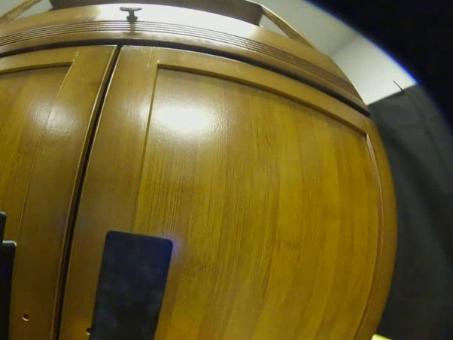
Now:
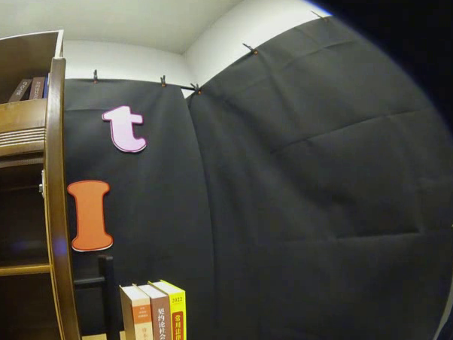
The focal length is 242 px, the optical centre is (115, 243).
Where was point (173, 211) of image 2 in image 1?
hidden
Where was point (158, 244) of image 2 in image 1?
hidden
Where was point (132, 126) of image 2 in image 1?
hidden
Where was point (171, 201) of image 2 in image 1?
hidden
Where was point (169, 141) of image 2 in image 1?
hidden
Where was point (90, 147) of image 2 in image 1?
hidden
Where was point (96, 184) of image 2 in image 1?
hidden
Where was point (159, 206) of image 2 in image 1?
hidden
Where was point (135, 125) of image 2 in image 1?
hidden
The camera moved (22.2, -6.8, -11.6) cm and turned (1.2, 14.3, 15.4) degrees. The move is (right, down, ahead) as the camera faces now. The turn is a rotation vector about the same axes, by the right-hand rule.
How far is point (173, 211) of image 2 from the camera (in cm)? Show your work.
Same point in image 1: hidden, so can't triangulate
Estimated depth ≈ 111.3 cm
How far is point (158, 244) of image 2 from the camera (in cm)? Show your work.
Same point in image 1: hidden, so can't triangulate
Estimated depth ≈ 109.1 cm
